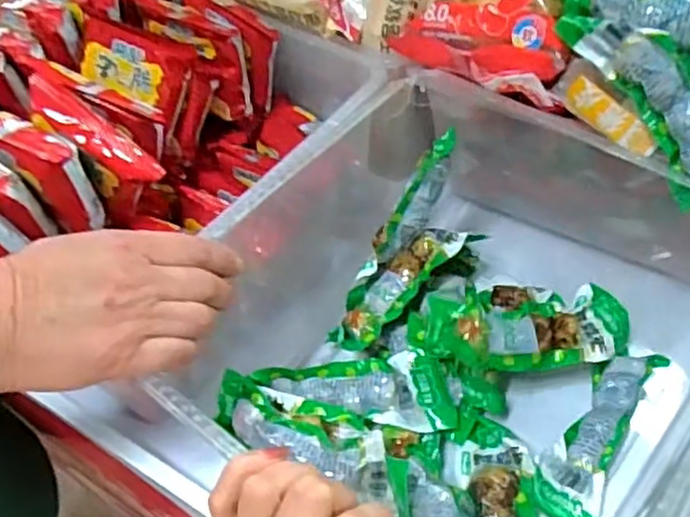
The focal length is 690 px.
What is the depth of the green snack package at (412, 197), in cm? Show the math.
Endpoints: (456, 134), (379, 263)
Physical span ≈ 11.0 cm
Span in pixels = √((456 − 379)² + (263 − 134)²) = 150 px
Distance from the camera = focal length × physical span / span in pixels = 690 × 11.0 / 150 = 50.6 cm
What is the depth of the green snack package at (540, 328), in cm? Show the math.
Endpoints: (425, 328), (630, 328)
Physical span ≈ 14.5 cm
Span in pixels = 630 − 425 = 205 px
Distance from the camera = focal length × physical span / span in pixels = 690 × 14.5 / 205 = 48.8 cm
